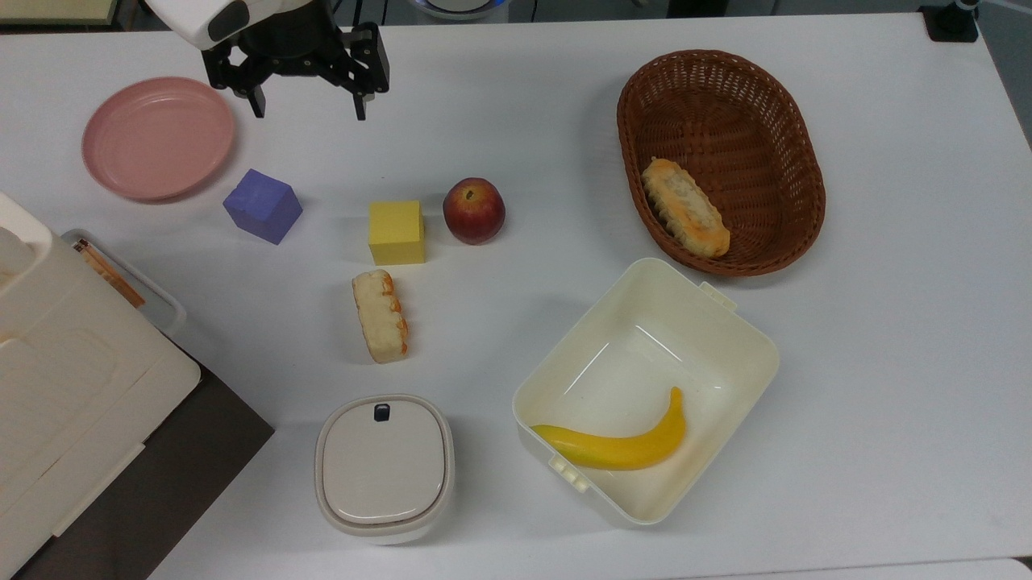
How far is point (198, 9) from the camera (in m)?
0.467
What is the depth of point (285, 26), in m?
0.528
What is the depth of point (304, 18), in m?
0.532
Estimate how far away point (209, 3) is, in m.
0.467
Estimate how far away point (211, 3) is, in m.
0.467
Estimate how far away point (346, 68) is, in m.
0.621
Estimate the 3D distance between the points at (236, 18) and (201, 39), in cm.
2.8
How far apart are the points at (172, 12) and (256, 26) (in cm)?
6.8
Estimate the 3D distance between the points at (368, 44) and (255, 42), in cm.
8.8
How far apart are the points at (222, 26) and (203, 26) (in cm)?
1.4
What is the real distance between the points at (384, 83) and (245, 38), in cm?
12.1
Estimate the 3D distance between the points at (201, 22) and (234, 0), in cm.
2.6
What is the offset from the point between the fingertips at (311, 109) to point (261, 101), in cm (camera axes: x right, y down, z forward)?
-4.2, -0.5, -1.4
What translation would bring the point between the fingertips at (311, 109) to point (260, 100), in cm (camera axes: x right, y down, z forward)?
-4.3, -0.5, -1.4
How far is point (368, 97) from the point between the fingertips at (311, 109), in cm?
6.2
